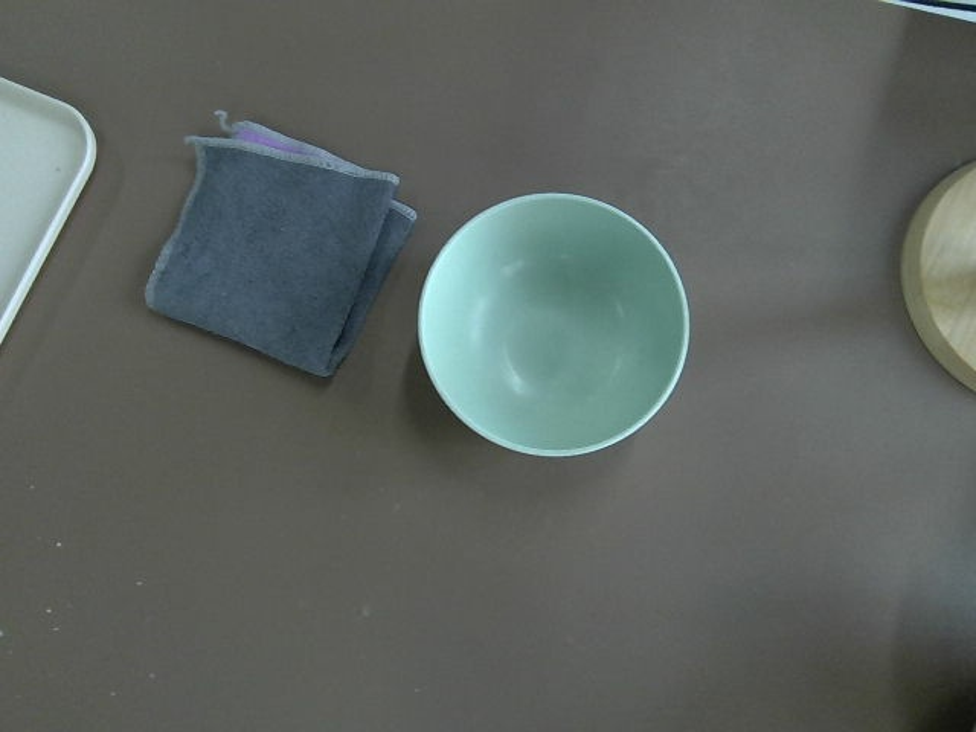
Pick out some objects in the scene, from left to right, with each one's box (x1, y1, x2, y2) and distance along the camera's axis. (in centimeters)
- white tray: [0, 78, 96, 342]; 45.3 cm
- gray cloth: [146, 122, 416, 377]; 41.9 cm
- mint green bowl: [418, 194, 689, 456]; 39.0 cm
- round wooden board: [901, 163, 976, 390]; 38.1 cm

